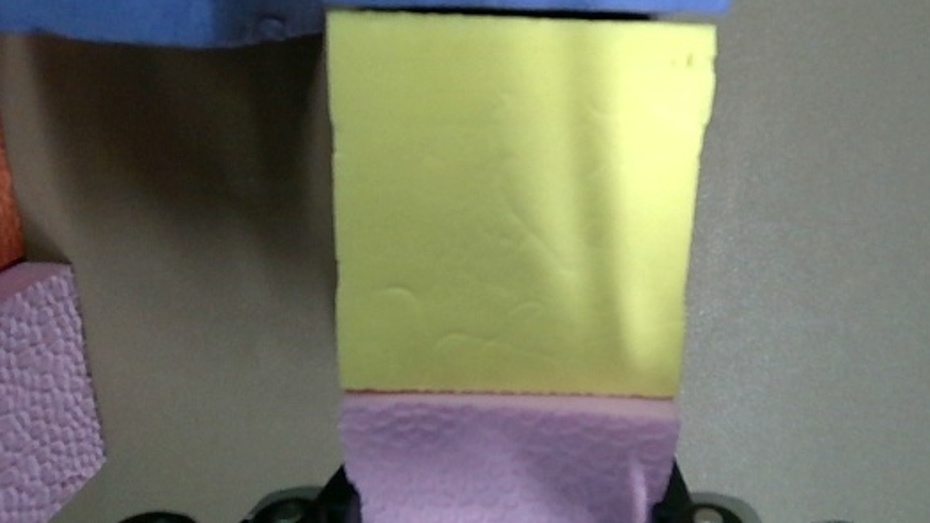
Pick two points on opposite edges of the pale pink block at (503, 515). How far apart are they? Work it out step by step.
Real size ≈ 5.1 cm
Edges: (364, 515), (647, 515)
Size in the image = 647 − 364 = 283 px
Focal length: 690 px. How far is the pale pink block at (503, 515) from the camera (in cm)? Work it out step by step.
Depth = focal length × real size ÷ size in the image = 690 × 5.1 ÷ 283 = 12.4 cm
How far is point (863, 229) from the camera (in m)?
0.175
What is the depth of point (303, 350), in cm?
18.1
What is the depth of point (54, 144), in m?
0.162
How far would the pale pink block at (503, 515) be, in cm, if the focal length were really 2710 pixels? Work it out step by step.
Depth = focal length × real size ÷ size in the image = 2710 × 5.1 ÷ 283 = 48.8 cm
